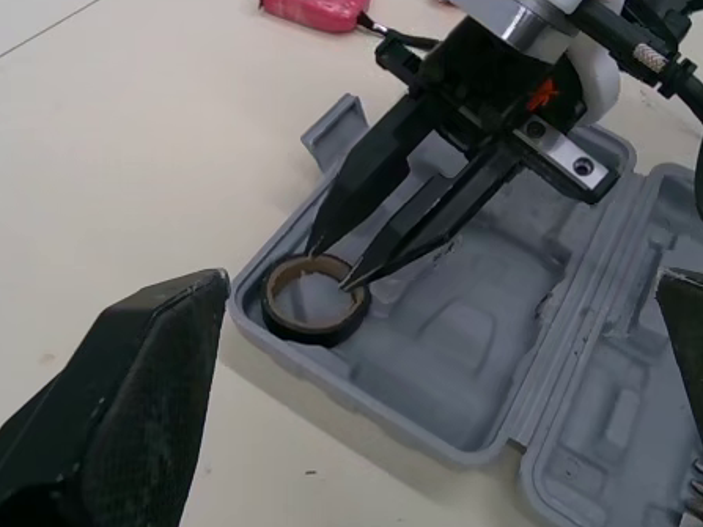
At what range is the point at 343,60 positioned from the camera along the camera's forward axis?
35.3 cm

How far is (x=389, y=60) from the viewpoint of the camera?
9.10 inches

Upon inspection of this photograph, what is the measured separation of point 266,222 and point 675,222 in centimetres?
19.6

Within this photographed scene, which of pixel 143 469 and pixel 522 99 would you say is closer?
pixel 143 469

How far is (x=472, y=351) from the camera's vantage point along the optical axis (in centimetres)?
25.1

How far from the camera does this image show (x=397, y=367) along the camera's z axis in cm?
24.5

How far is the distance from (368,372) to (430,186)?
0.075m

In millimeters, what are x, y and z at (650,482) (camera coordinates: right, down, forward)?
(112, 82, 229)

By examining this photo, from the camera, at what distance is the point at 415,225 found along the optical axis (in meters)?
0.225

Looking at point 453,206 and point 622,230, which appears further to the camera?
point 622,230

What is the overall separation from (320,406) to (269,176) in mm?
116

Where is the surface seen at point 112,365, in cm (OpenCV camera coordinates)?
(-2.6, 1.1, 6.9)

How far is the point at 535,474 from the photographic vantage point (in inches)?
8.46

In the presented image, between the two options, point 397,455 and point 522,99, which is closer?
point 522,99

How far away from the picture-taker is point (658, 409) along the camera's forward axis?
244 mm

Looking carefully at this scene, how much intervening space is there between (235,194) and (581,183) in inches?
6.35

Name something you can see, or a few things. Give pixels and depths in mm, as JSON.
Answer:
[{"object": "tool case", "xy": [515, 353], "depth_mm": 252}]

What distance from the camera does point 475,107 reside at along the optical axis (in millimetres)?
197
